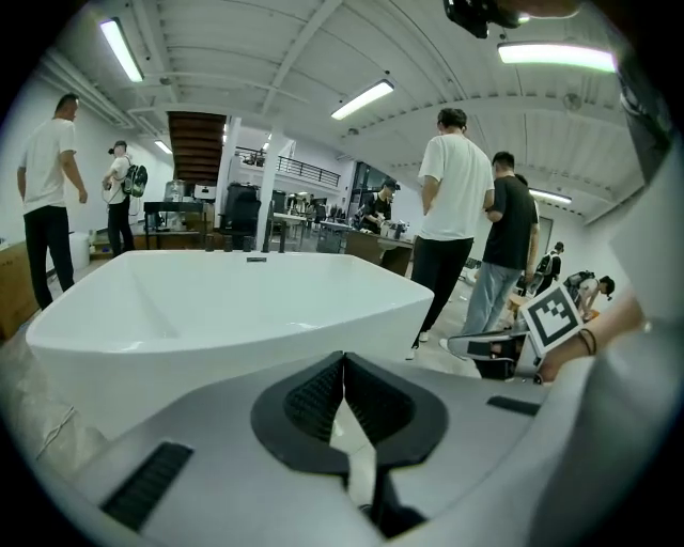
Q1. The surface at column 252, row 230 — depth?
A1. Roughly 2.74 m

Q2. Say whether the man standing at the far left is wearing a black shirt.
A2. No, his shirt is white.

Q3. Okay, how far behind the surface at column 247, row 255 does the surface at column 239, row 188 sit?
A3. Roughly 1.86 m

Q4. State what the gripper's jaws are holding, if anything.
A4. Nothing clearly visible

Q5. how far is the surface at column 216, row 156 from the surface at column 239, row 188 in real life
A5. Roughly 1.62 m

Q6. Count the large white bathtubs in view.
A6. One

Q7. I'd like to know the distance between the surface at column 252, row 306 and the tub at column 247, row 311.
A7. Roughly 0.03 m

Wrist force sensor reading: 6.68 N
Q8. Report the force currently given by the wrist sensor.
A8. The wrist force sensor reads 6.68 N.

